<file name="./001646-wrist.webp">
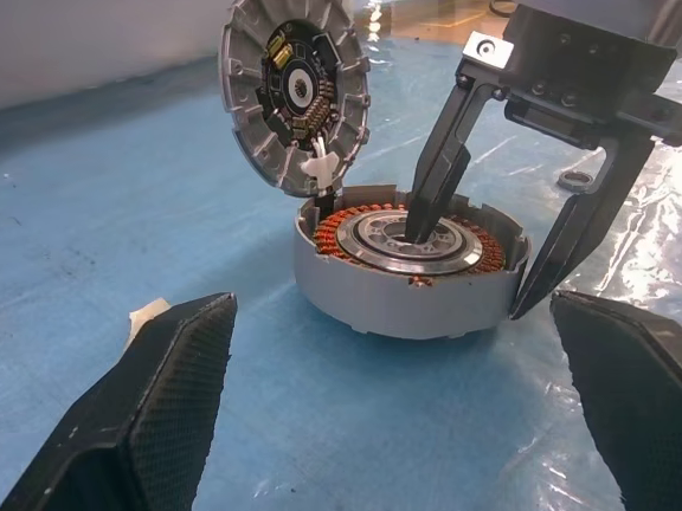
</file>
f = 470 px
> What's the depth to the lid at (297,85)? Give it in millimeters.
199 mm.
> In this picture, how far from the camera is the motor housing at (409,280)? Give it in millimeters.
155 mm.
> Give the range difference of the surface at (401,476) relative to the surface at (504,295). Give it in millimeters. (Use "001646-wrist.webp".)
-31 mm.
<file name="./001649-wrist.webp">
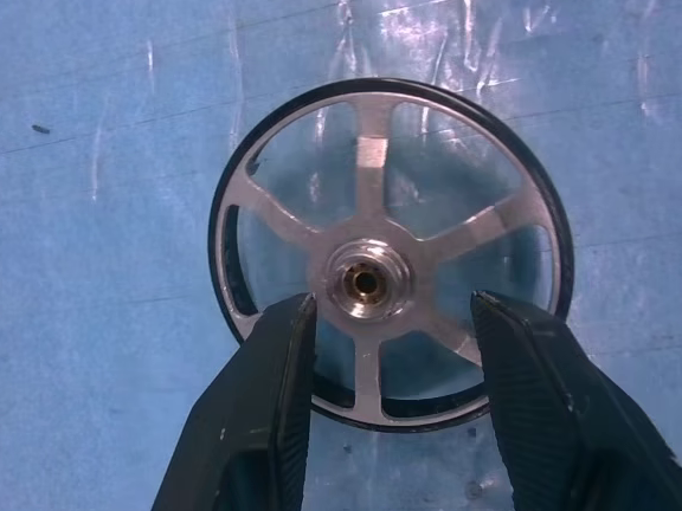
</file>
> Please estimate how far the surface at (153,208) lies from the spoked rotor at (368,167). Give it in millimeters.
72 mm.
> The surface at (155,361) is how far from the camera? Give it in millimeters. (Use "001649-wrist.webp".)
146 mm.
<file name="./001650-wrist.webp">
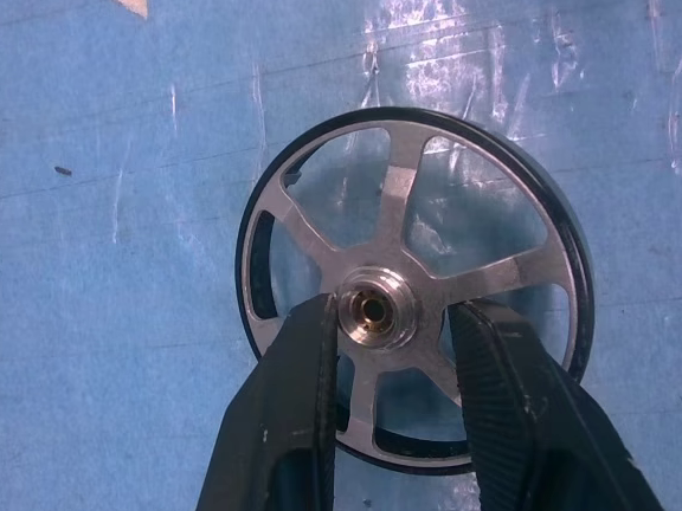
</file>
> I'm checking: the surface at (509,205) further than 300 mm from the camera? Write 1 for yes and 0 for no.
0
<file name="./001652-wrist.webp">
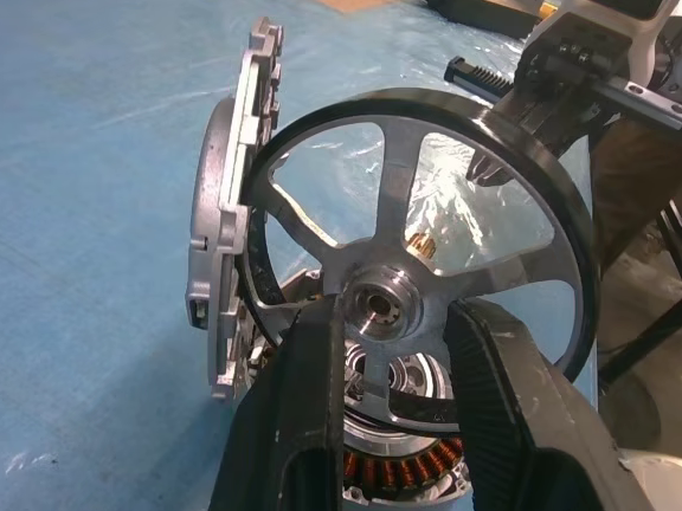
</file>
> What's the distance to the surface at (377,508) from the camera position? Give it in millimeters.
127 mm.
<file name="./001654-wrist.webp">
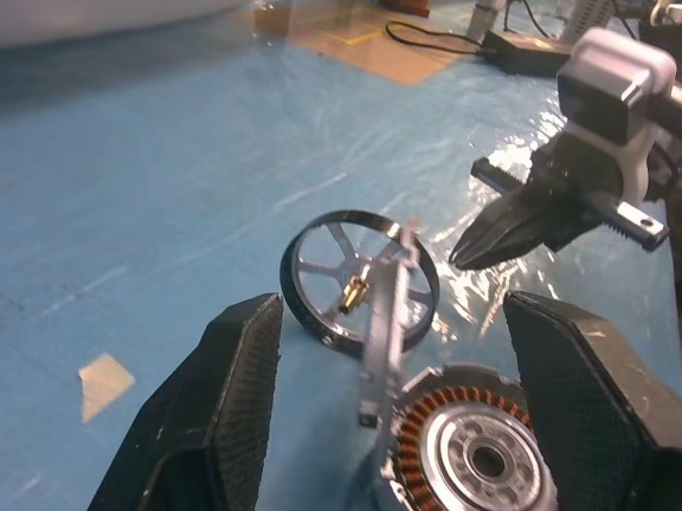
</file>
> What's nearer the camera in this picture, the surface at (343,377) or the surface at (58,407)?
The surface at (58,407).
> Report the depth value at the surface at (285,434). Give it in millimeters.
215 mm.
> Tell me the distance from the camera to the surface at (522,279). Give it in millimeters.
347 mm.
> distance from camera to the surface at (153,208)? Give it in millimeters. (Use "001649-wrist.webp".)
143 mm.
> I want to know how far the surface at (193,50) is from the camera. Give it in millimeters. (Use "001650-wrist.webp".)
140 mm.
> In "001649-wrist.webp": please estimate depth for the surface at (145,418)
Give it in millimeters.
148 mm.
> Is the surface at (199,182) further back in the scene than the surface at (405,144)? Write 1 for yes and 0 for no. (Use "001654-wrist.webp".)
0
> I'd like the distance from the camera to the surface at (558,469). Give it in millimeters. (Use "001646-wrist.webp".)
135 mm.
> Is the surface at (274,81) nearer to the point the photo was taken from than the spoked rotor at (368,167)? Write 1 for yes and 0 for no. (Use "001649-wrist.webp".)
0
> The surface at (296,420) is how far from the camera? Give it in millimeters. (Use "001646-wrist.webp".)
156 mm.
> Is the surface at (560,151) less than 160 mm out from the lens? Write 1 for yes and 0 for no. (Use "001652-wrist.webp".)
0
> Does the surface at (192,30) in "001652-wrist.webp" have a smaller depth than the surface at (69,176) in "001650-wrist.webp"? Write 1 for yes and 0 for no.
0
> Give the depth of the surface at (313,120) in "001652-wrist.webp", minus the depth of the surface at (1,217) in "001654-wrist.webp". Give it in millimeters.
-210 mm.
